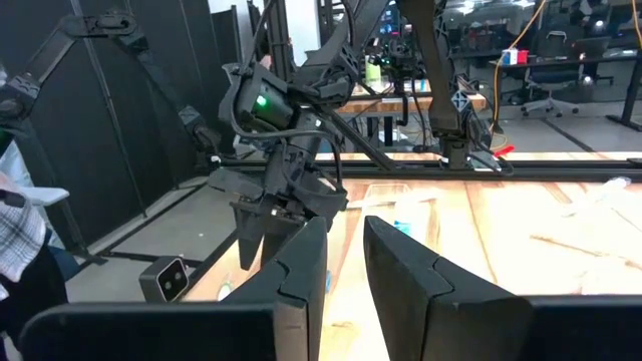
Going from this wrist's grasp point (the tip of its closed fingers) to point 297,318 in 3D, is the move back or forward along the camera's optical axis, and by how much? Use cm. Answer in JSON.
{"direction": "back", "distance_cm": 6.2}

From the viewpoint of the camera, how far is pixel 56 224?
6.620ft

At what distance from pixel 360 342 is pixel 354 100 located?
1.613 m

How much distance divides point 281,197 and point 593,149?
11.312 feet

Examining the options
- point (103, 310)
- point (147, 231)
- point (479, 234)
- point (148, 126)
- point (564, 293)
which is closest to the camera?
point (103, 310)

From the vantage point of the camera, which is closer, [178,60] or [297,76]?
[297,76]

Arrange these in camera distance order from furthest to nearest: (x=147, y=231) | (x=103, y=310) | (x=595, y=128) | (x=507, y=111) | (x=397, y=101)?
1. (x=507, y=111)
2. (x=595, y=128)
3. (x=147, y=231)
4. (x=397, y=101)
5. (x=103, y=310)

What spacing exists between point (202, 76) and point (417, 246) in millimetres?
3606

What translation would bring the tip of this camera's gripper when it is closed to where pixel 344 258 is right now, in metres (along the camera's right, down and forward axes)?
(0.024, 0.093, 0.355)

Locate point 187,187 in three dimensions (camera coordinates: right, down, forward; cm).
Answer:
(-126.8, 7.2, 313.1)

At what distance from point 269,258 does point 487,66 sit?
4.054 m

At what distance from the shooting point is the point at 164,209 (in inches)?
105.70

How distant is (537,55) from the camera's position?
355.9 centimetres

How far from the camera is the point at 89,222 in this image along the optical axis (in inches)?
87.24

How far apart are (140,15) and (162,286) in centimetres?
290.7

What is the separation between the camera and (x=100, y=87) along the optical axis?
2.282 meters

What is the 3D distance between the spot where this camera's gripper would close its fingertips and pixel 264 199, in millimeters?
263

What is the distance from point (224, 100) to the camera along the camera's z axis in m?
0.371

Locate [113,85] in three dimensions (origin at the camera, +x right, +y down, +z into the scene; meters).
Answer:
(-1.510, -0.687, 2.385)

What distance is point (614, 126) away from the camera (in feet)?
11.073

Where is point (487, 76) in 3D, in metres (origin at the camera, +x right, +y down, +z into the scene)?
(1.911, -1.174, 3.722)

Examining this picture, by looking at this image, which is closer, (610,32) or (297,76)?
(297,76)

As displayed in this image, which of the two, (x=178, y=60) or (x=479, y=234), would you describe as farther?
(x=178, y=60)

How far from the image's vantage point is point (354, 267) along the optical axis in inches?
17.42

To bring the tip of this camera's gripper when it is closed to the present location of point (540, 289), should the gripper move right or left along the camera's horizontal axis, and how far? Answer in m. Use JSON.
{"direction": "right", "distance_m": 0.239}

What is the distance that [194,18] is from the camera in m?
3.173

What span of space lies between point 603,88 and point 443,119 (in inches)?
174.21
